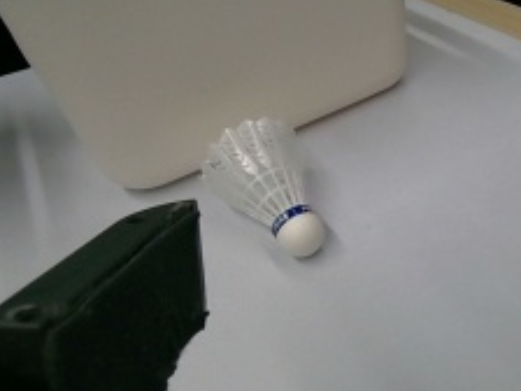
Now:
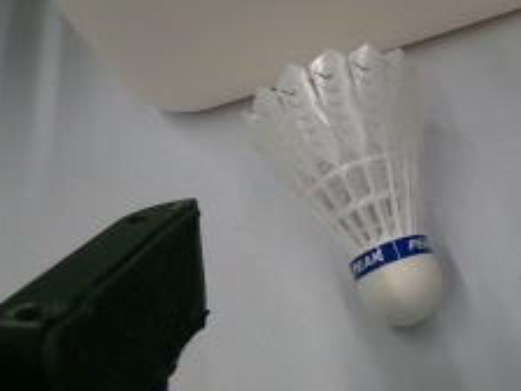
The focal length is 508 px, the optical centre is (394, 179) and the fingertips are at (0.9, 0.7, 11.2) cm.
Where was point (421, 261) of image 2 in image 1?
[308, 215]
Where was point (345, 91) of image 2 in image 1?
[256, 138]
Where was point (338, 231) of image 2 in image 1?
[262, 213]
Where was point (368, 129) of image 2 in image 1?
[271, 155]
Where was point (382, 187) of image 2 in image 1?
[283, 183]
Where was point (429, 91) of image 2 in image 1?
[305, 153]
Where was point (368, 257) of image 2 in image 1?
[280, 217]
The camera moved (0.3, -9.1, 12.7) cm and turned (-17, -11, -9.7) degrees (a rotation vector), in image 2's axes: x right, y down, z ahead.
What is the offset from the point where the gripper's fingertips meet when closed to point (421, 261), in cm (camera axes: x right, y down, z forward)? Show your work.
In image 1: (308, 215)
Lens distortion: small
With the camera's turn undone = (308, 215) rotated by (17, 11, 9.7) degrees = (414, 56)
Shift in y = 56 - 261 = -205 px
Pixels from centre = 56 - 179 = -123 px
Depth = (focal length * move down - pixels from centre * move ahead) / shift = (508 * (-9.1) - (-123) * 12.7) / (-205) = (-4622.8 - (-1562.1)) / (-205) = -3060.7 / (-205) = 14.9 cm
Right of the camera = (x - centre x) * depth / focal length = (421 - 394) * 14.9 / 508 = 0.8 cm
Down from the camera = (y - centre y) * depth / focal length = (261 - 179) * 14.9 / 508 = 2.4 cm
From the fingertips = (right, down, depth) - fingertips = (0.8, 2.4, 14.9) - (0.9, 0.7, 11.2) = (-0.1, 1.7, 3.7) cm
If I closed now, would that point be between the fingertips? no
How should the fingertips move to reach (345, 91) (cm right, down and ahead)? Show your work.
In image 1: (256, 138)
Lens distortion: small
With the camera's turn undone = (256, 138) rotated by (17, 11, 9.7) degrees = (373, -34)
Shift in y = -34 - 91 = -125 px
Pixels from centre = -34 - 179 = -213 px
Depth = (focal length * move down - pixels from centre * move ahead) / shift = (508 * (-9.1) - (-213) * 12.7) / (-125) = (-4622.8 - (-2705.1)) / (-125) = -1917.7 / (-125) = 15.3 cm
Right of the camera = (x - centre x) * depth / focal length = (345 - 394) * 15.3 / 508 = -1.5 cm
Down from the camera = (y - centre y) * depth / focal length = (91 - 179) * 15.3 / 508 = -2.7 cm
From the fingertips = (right, down, depth) - fingertips = (-1.5, -2.7, 15.3) - (0.9, 0.7, 11.2) = (-2.4, -3.4, 4.1) cm
If I closed now, would that point be between the fingertips? no
